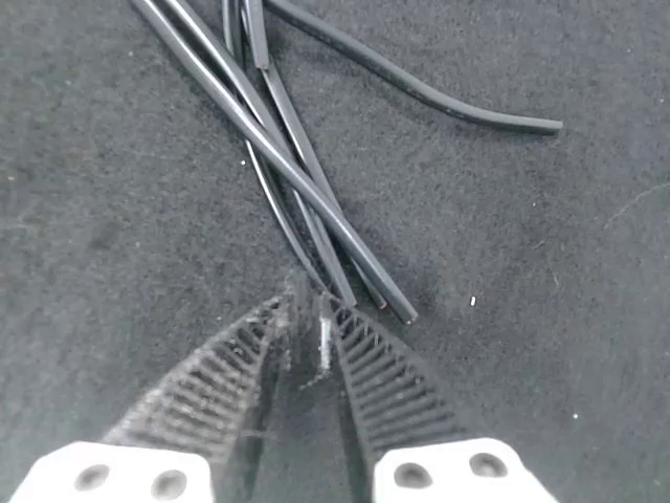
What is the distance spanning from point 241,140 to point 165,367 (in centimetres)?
6.3

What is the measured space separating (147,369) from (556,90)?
14.7 cm

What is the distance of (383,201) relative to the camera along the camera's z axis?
0.453 feet

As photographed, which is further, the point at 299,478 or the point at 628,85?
the point at 628,85

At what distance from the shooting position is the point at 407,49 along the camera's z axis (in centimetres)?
14.1

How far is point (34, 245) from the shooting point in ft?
0.389

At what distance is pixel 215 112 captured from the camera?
0.423 ft

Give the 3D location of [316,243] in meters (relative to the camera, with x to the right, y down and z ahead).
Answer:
(-0.003, -0.001, 0.131)

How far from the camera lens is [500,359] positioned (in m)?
0.145

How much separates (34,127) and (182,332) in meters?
0.063

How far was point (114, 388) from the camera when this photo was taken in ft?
0.398

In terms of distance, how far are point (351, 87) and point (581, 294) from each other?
0.318 feet

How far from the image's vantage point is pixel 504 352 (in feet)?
0.477

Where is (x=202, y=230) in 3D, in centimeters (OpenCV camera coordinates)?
(-3.4, -0.4, 12.7)

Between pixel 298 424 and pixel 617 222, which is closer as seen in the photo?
pixel 298 424

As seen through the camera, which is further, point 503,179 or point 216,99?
point 503,179

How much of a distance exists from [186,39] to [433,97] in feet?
0.234

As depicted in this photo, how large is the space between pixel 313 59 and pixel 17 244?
9.1cm

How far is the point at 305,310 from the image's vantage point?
0.132 metres

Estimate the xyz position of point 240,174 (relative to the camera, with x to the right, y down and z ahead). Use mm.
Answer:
(-24, -19, 129)

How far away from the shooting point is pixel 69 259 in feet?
0.394
